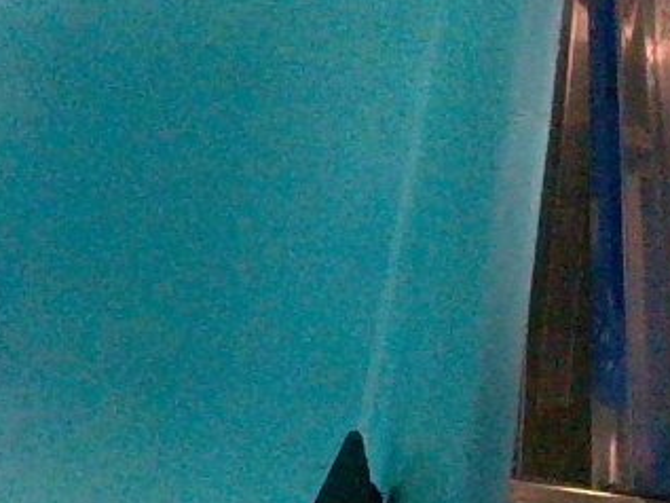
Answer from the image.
Say the depth of point (121, 320). No need to be exact. Write numbers in words.
=> Seven inches.
Say the depth of point (20, 68). No need to be exact. Write numbers in words.
=> Seven inches.
Say the depth of point (362, 250). No need to be exact. Write numbers in words.
=> Seven inches.
Say the depth of point (98, 235). No need to be exact. Write numbers in words.
=> Seven inches.
Say the depth of point (231, 438). No need to be exact. Write numbers in words.
=> Six inches.
Say the depth of point (161, 189). No need to be exact. Write numbers in words.
=> Seven inches.
